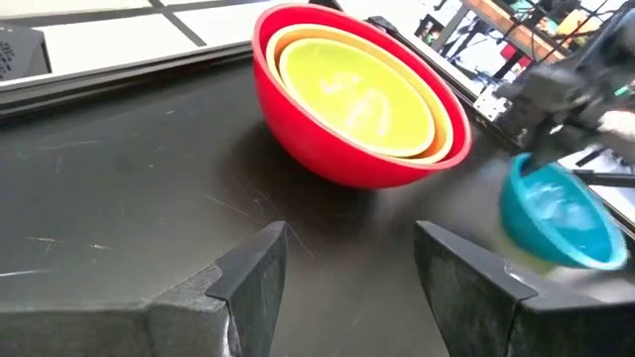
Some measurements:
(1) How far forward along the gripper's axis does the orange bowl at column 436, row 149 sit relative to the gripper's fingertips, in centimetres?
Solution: 25 centimetres or so.
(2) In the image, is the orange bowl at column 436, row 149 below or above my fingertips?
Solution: The orange bowl at column 436, row 149 appears above the fingertips in the image.
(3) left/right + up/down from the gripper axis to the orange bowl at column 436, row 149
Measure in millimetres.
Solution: It's 119 millimetres right and 33 millimetres down in the gripper's frame.
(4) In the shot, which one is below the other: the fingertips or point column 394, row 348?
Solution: In the shot, point column 394, row 348 is below the fingertips.
